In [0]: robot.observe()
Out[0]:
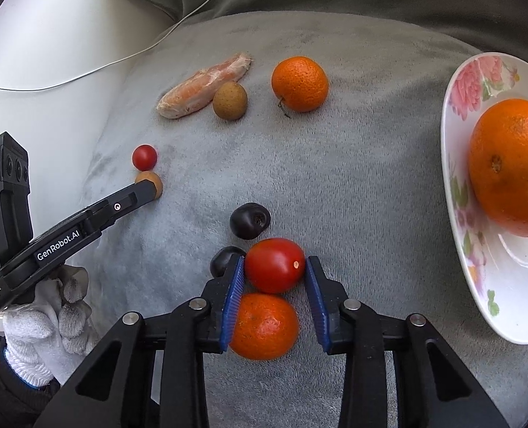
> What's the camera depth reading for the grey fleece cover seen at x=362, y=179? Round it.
12 centimeters
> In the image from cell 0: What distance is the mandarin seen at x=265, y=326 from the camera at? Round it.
10 centimeters
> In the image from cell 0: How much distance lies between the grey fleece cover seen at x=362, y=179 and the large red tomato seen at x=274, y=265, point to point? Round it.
7 centimeters
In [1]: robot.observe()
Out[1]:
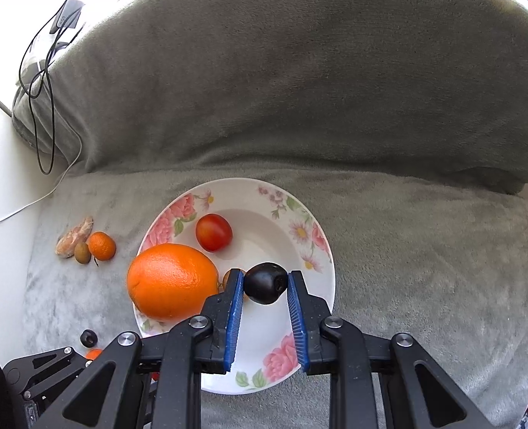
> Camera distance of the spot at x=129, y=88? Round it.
18 centimeters
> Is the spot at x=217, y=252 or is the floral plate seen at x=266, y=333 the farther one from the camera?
the spot at x=217, y=252
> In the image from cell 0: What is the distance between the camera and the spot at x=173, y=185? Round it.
18 centimeters
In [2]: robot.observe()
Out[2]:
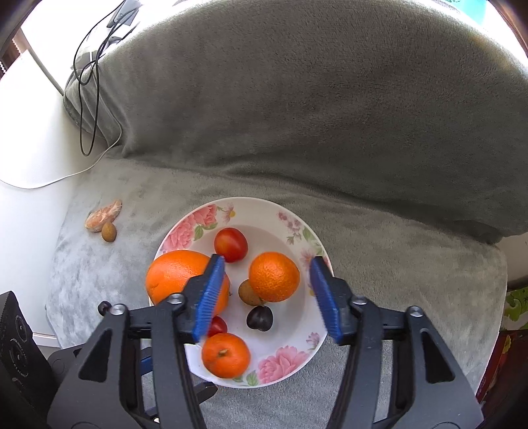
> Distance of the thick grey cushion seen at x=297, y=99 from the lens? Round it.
14 centimeters
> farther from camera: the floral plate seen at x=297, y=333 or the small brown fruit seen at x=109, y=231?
the small brown fruit
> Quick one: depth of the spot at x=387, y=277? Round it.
16 centimeters
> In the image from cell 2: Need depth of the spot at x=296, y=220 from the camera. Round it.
17 centimeters
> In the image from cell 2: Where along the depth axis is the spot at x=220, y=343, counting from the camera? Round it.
12 centimeters
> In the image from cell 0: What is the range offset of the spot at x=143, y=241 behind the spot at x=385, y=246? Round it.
7 centimeters
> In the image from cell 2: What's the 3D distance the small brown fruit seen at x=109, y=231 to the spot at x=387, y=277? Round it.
36 centimeters
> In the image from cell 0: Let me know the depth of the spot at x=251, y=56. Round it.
16 centimeters
